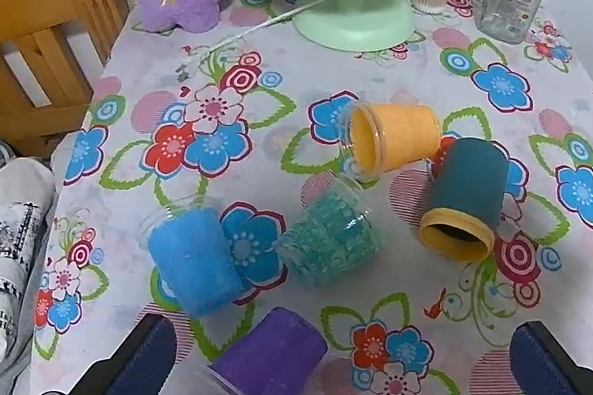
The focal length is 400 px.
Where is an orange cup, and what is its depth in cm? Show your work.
Position in the image: (381, 137)
Edges: (388, 170), (392, 104)
Span in the image = sqrt((392 - 388)**2 + (170 - 104)**2) = 66 px
Actual span ~ 6.2 cm
Distance = focal length * actual span / span in the image = 400 * 6.2 / 66 = 37.6 cm
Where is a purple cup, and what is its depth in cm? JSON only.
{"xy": [265, 370], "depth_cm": 24.5}
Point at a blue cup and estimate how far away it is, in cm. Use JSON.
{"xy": [185, 240], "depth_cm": 28.9}
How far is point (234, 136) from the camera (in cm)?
42.0
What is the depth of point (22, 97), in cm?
63.2
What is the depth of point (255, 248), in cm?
35.6
